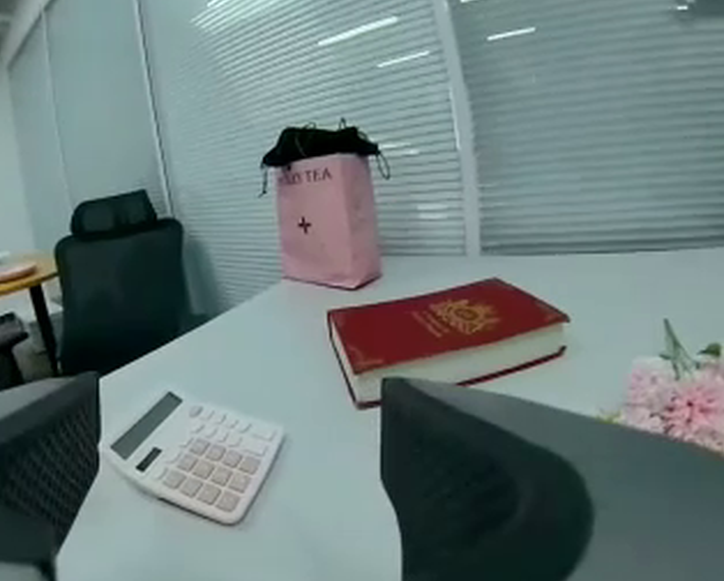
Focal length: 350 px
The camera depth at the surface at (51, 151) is 1.577 m.
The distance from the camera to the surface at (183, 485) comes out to 0.275 m.
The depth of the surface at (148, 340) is 1.112 m.
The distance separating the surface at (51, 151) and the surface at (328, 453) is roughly 2.585 m.
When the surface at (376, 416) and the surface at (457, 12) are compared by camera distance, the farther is the surface at (457, 12).
